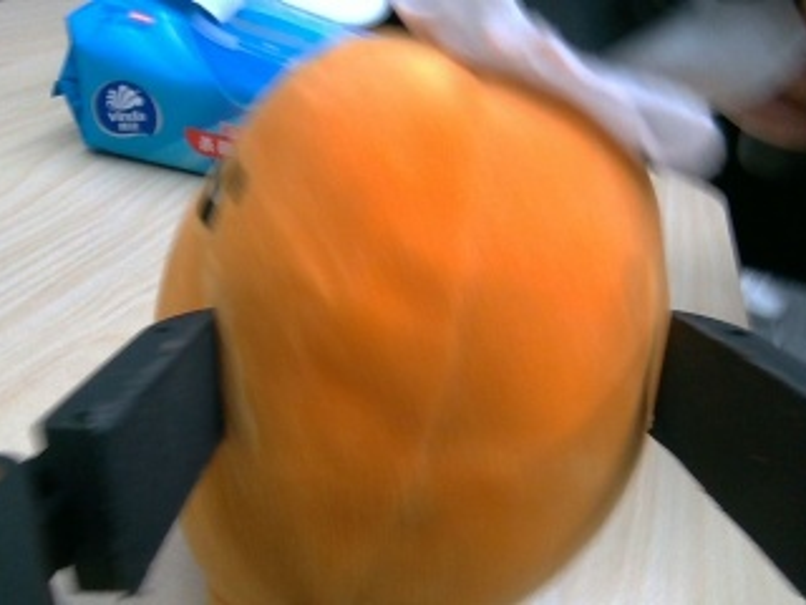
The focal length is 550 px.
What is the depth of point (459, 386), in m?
0.077
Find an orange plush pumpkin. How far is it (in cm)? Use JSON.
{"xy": [421, 260], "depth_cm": 7.6}
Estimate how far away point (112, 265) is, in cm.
23.0
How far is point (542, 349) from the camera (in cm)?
7.6
